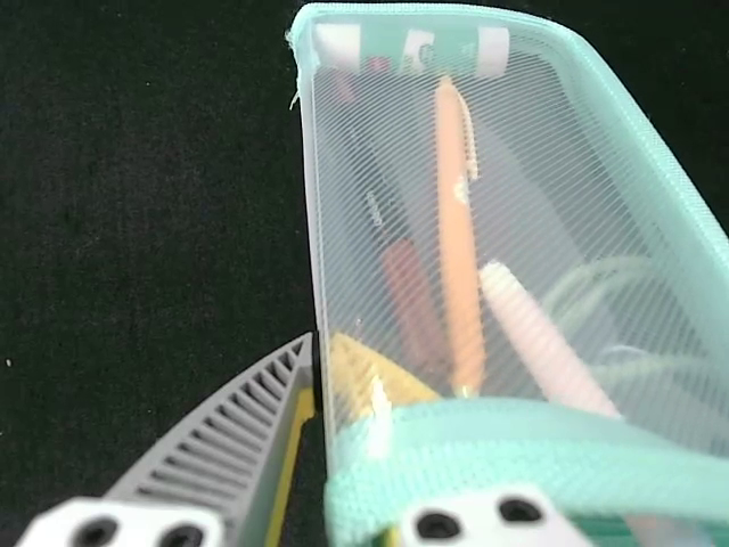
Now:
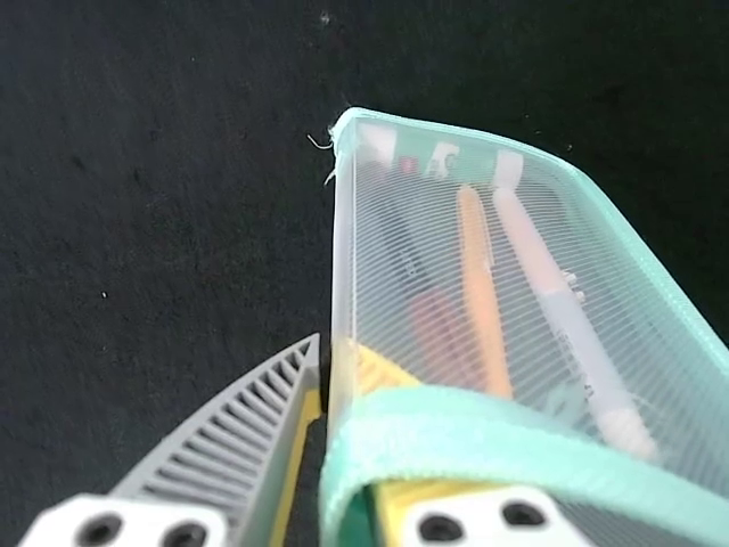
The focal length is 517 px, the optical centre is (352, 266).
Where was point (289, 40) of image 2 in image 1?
out of view
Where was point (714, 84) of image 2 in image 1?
out of view
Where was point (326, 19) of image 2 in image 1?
out of view
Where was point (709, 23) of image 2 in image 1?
out of view
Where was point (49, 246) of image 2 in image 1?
out of view
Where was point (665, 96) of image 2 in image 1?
out of view
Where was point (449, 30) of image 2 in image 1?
out of view
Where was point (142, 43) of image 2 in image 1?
out of view
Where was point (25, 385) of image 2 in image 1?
out of view
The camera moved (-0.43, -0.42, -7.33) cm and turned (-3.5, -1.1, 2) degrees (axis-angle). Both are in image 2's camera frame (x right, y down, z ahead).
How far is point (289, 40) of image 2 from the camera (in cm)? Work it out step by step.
Same point in image 1: out of view, so can't triangulate
Depth by eye ≈ 27.1 cm
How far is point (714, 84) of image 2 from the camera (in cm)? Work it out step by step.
Same point in image 1: out of view, so can't triangulate
Depth by eye ≈ 26.5 cm
